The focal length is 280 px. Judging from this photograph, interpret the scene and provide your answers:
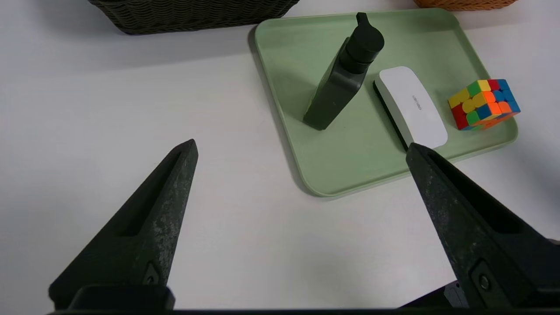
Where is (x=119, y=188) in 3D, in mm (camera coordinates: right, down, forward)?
(-171, 31, 299)

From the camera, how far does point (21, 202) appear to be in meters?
0.275

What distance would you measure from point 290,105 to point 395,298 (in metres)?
0.267

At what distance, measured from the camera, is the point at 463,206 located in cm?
8.5

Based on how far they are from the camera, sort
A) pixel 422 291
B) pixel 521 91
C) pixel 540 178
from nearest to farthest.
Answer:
pixel 422 291 < pixel 540 178 < pixel 521 91

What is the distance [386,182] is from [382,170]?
1.7cm

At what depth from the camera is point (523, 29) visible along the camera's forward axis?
22.03 inches

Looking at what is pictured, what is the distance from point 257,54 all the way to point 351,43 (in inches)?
6.63

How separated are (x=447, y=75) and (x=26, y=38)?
0.594m

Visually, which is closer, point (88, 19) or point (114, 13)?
point (114, 13)

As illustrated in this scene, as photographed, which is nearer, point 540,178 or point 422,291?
point 422,291

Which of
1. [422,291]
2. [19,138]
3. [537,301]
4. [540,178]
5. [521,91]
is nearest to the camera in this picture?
[537,301]

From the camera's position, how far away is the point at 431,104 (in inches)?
15.42

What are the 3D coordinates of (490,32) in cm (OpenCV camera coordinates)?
(40.3, -24.2, 53.3)

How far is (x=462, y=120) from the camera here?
42.2 centimetres

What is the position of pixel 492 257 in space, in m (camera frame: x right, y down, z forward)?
(0.056, 0.026, 0.073)

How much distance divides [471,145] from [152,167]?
449mm

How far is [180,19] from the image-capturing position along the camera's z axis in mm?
351

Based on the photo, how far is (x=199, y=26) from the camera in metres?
0.378

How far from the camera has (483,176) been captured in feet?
1.351

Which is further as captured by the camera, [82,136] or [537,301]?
[82,136]

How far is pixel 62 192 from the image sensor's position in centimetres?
28.6

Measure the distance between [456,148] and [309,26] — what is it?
0.287 m
